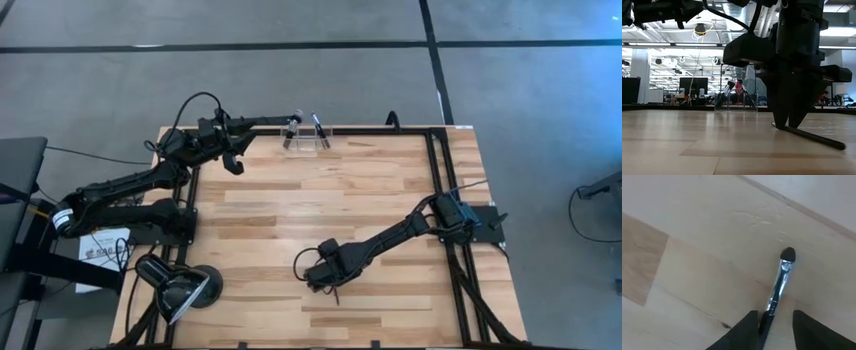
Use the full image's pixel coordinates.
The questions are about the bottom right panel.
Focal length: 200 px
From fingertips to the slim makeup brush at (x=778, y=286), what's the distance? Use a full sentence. The gap from the gripper tips to the slim makeup brush at (x=778, y=286) is around 0.8in.
